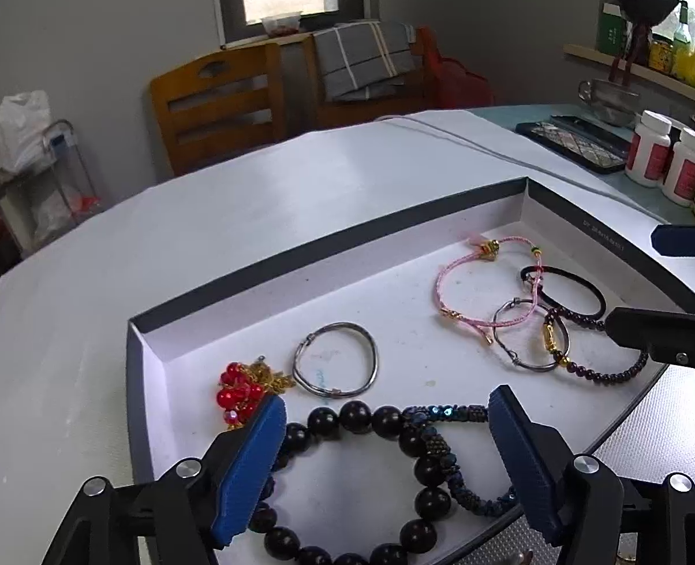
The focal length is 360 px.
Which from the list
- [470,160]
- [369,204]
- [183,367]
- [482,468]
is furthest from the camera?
[470,160]

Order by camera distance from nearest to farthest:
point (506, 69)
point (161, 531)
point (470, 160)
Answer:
point (161, 531) → point (470, 160) → point (506, 69)

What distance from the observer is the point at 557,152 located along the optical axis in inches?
15.00

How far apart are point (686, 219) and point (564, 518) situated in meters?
0.41

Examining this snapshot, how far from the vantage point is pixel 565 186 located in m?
0.31

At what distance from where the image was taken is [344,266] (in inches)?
8.61

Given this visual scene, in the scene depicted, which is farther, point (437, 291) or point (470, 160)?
point (470, 160)

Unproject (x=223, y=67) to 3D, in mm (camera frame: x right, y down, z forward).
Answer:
(-394, -654, 898)

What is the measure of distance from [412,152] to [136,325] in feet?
1.11

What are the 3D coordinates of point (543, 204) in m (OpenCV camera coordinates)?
(0.146, -0.062, 0.235)

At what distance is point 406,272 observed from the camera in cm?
23.0

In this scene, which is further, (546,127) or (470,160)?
(546,127)

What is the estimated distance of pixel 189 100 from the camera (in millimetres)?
923

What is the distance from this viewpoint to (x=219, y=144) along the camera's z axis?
100.0 cm

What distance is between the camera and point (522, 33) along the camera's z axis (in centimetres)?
79.1

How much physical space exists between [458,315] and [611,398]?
0.10 metres

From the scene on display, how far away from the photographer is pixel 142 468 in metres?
0.11

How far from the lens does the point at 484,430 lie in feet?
0.47

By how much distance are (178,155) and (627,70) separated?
1274mm

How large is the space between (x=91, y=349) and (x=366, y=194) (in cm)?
27.1

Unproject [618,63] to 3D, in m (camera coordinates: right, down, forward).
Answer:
(0.636, -0.562, 0.555)

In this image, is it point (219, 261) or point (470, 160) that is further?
point (470, 160)

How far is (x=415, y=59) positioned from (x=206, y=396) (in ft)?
3.67
